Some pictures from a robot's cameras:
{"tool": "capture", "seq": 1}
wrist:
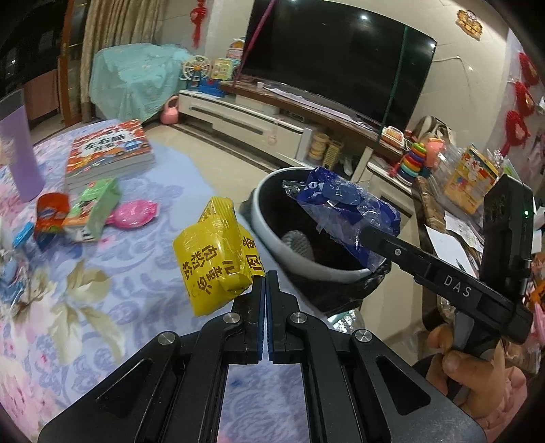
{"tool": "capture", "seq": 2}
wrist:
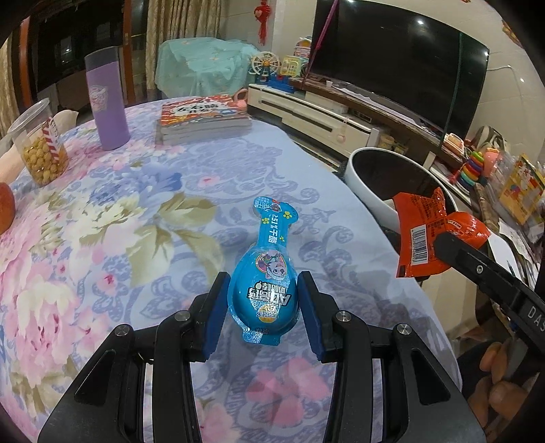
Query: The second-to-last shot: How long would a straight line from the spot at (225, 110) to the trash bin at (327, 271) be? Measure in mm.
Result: That's roughly 1424 millimetres.
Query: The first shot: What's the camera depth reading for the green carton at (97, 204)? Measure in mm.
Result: Its depth is about 184 millimetres.
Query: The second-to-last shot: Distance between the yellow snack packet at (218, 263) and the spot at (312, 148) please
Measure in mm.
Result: About 1212 millimetres apart.
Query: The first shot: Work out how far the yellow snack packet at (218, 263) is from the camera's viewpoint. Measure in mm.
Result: 99 millimetres.
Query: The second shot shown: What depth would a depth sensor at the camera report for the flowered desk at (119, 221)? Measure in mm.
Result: That's 183 millimetres.
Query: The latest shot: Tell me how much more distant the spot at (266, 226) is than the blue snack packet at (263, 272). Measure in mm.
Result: 29 millimetres.
